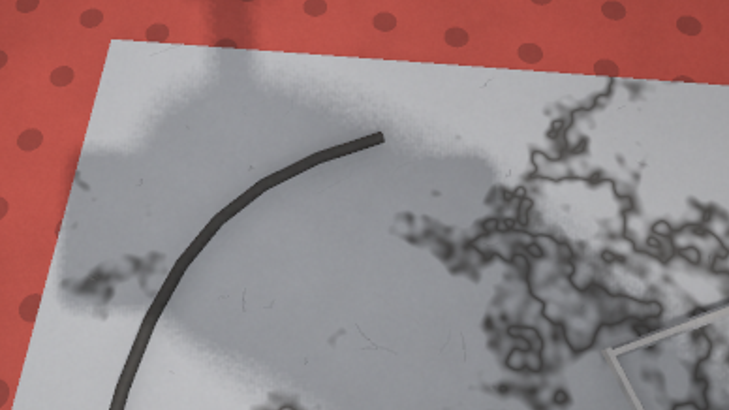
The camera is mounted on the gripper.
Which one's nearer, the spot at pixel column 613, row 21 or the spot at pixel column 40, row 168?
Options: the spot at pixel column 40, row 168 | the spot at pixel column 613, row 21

the spot at pixel column 40, row 168

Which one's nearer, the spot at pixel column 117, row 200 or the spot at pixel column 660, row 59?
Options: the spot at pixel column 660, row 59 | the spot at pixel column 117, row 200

the spot at pixel column 117, row 200

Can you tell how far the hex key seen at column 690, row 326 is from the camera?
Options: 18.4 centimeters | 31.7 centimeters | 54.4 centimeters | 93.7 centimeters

18.4 centimeters

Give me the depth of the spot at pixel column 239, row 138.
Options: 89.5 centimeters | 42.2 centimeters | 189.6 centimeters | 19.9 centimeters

19.9 centimeters

